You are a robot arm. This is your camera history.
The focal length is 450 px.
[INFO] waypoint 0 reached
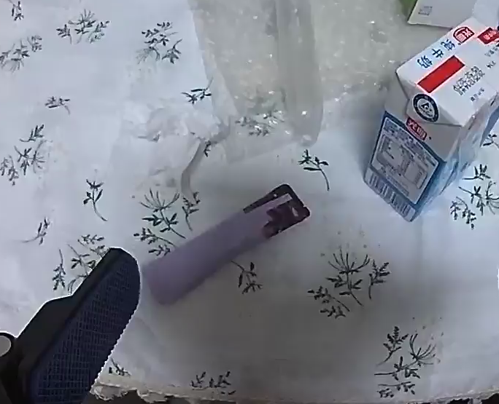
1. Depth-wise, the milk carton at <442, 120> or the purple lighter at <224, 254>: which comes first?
The milk carton
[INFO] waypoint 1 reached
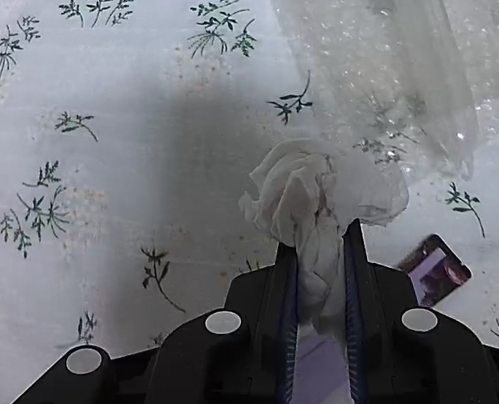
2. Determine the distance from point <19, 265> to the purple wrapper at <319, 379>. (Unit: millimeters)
About 143 mm
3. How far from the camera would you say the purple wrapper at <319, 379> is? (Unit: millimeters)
About 178 mm
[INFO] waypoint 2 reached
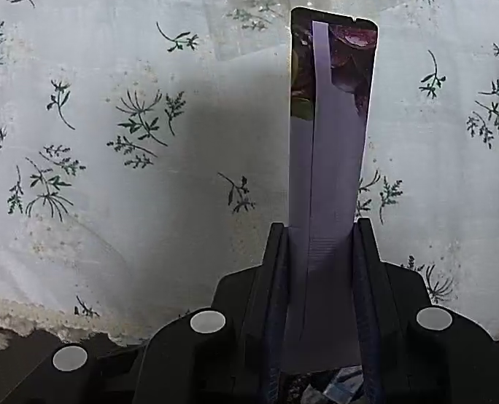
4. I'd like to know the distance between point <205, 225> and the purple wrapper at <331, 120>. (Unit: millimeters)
About 111 mm
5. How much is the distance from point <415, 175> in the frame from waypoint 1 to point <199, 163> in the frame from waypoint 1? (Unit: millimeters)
About 100 mm
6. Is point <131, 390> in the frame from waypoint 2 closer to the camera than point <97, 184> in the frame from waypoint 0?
Yep
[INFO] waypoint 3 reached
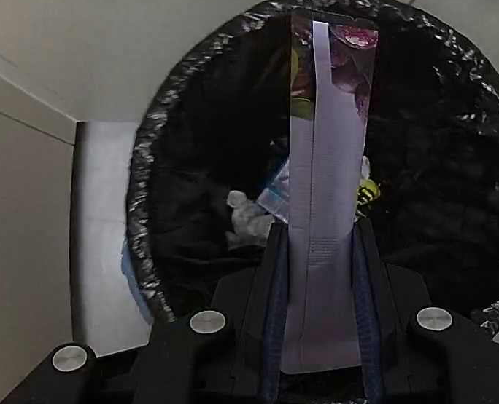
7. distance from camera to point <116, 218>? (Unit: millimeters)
About 889 mm
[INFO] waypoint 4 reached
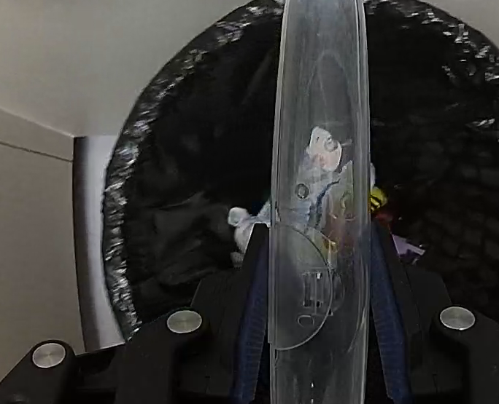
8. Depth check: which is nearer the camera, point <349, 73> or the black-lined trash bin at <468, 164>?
Point <349, 73>
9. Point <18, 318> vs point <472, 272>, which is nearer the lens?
Point <472, 272>
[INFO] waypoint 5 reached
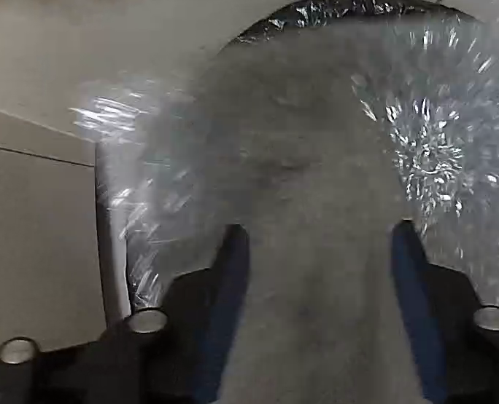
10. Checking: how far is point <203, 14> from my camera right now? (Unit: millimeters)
About 242 mm
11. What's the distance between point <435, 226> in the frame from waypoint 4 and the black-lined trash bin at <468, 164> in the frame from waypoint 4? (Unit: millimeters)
About 92 mm
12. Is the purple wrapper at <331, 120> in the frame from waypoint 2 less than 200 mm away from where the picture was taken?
Yep
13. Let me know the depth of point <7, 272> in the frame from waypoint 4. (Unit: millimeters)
About 541 mm
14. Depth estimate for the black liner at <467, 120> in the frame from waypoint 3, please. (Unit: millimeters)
About 299 mm
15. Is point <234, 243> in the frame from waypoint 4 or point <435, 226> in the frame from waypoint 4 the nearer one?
Point <435, 226> in the frame from waypoint 4
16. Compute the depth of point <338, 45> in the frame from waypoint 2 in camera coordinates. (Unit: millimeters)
About 118 mm
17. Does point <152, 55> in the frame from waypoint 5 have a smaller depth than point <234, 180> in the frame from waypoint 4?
Yep
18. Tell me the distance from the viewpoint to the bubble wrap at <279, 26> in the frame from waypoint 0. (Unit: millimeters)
About 324 mm
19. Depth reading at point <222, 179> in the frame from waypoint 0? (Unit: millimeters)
About 282 mm
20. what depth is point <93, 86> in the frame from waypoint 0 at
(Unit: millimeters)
About 312 mm
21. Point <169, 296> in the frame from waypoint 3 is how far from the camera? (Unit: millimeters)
About 266 mm
